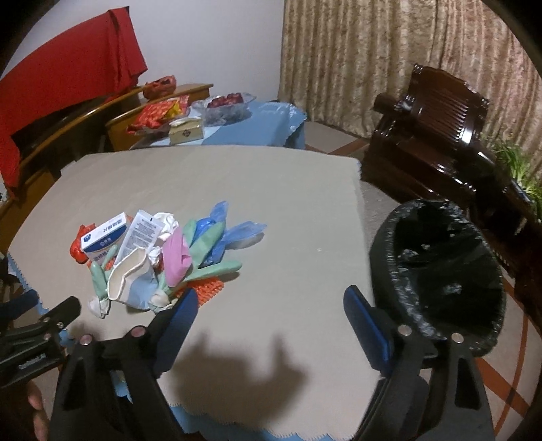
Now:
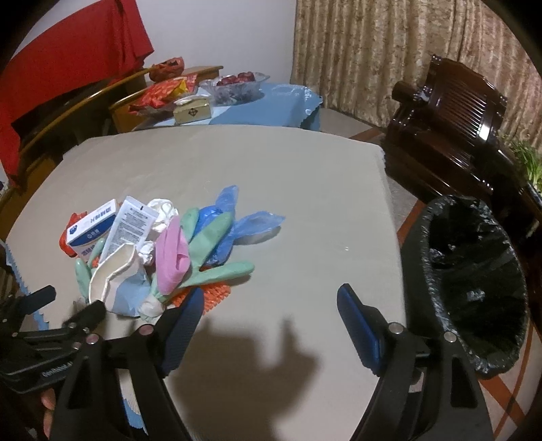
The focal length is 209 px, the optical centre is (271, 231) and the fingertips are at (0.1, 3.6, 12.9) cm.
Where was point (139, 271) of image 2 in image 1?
[149, 270]
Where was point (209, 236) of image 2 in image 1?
[205, 241]
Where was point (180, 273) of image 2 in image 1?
[184, 269]
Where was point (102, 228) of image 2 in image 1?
[114, 236]
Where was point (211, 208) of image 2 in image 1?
[206, 219]
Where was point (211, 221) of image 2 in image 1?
[207, 229]
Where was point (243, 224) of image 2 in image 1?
[233, 231]
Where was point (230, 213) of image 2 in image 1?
[222, 223]
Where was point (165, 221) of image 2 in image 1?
[169, 230]
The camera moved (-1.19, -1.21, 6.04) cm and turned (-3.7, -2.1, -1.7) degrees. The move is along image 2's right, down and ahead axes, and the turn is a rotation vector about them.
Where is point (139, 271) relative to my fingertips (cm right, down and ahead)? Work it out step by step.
In image 1: (149, 270)
Lens distortion: too large to triangulate
Depth ≈ 19.2 cm
Right of the camera ≈ -14.5 cm
Down from the camera ≈ 4.4 cm
From the fingertips = (right, down, depth) − fingertips = (-14.5, 4.4, 19.2) − (0.1, 3.6, 12.9) = (-14.6, 0.8, 6.3) cm
Would closing now pinch that exact spot? no
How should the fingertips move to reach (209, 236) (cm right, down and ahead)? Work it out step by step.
In image 1: (205, 241)
Lens distortion: small
Corrected for the turn = (205, 241) rotated by (3.7, 2.1, 1.7) degrees = (213, 226)
Shift in y = 226 − 236 = -10 px
Pixels from centre = 226 − 231 = -5 px
Depth = (focal length × move down − pixels from centre × move ahead) / shift = (209 × (-1.21) − (-5) × 6.04) / (-10) = (-252.89 − (-30.2)) / (-10) = -222.69 / (-10) = 22.3 cm
Right of the camera ≈ -6.9 cm
Down from the camera ≈ 0.6 cm
From the fingertips = (right, down, depth) − fingertips = (-6.9, 0.6, 22.3) − (0.1, 3.6, 12.9) = (-7.0, -3.0, 9.4) cm
Would closing now pinch that exact spot? no
